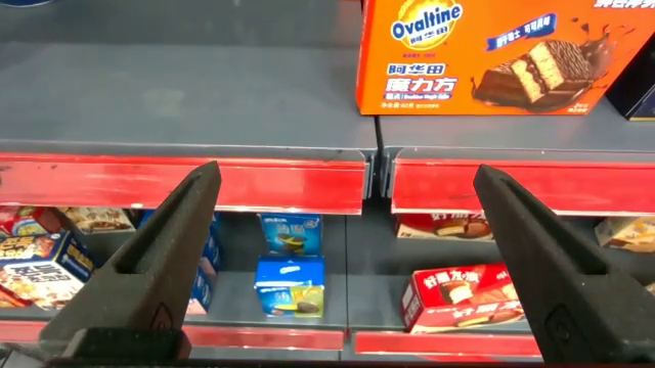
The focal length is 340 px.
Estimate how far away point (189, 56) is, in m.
0.323
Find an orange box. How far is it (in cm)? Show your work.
Location: (463, 56)
Edge pixels: (359, 57), (631, 57)
Span in the image = 631 - 359 = 272 px
Real span ≈ 18.1 cm
Depth = focal length * real span / span in the image = 340 * 18.1 / 272 = 22.6 cm
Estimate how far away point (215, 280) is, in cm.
60.0
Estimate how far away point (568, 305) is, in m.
0.077
